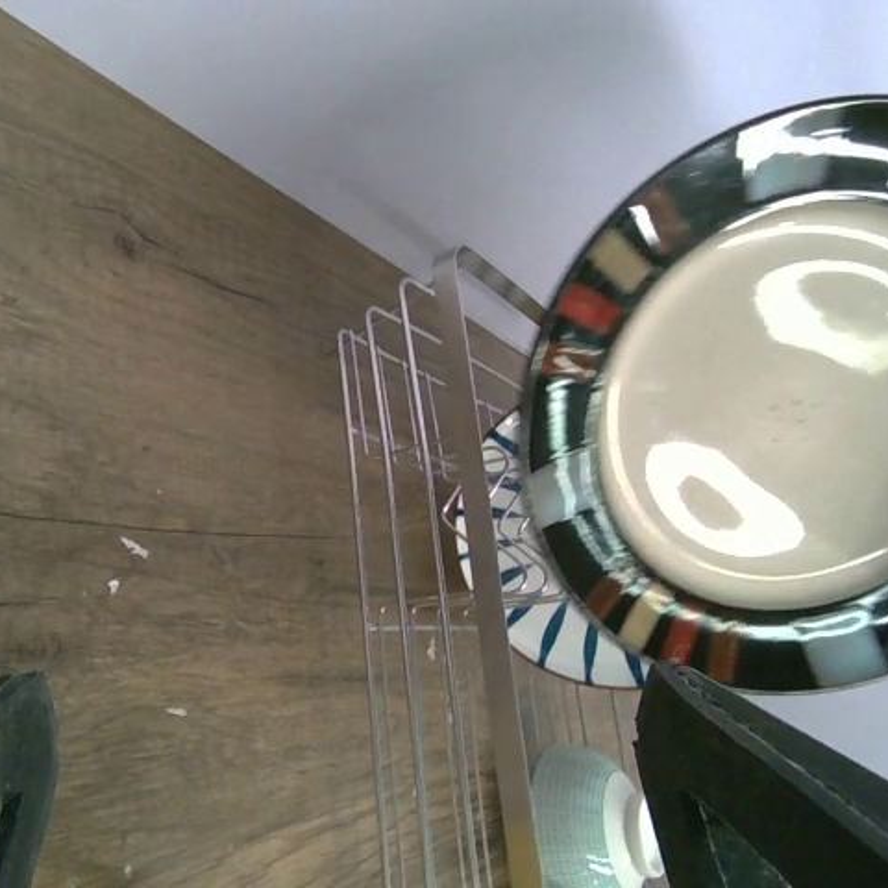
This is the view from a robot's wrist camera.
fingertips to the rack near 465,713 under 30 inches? Yep
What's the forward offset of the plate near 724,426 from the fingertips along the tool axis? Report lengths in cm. 18.7 centimetres ahead.
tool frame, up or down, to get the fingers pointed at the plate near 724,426 It's down in the gripper's frame.
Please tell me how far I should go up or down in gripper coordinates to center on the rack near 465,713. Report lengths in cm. It's 28.7 centimetres down in the gripper's frame.
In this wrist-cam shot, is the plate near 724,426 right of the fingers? Yep
